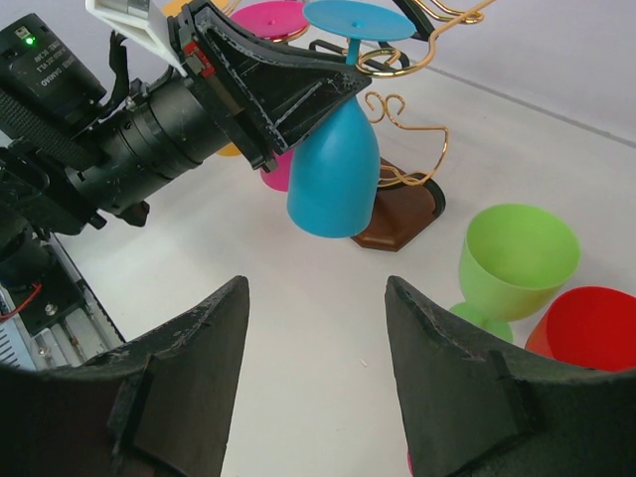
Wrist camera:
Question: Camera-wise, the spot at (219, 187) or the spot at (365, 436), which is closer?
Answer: The spot at (365, 436).

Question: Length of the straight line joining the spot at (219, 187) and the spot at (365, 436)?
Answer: Around 41.3 cm.

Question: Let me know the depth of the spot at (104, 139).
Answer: Around 24.4 cm.

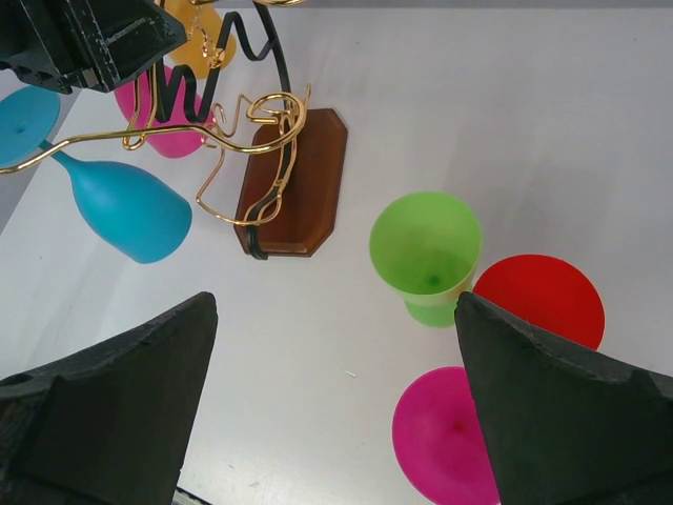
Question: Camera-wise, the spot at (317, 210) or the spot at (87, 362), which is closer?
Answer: The spot at (87, 362).

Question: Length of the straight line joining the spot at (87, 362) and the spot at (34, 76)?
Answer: Around 23.4 cm.

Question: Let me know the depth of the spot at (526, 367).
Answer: Around 9.4 cm.

